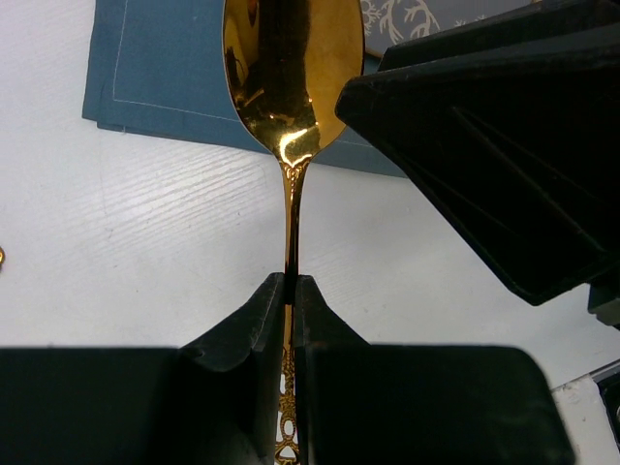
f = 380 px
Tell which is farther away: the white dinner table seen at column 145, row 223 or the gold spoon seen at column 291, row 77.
The white dinner table.

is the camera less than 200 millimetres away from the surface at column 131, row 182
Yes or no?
No.

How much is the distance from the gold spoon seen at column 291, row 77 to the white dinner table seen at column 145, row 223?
About 234 millimetres.

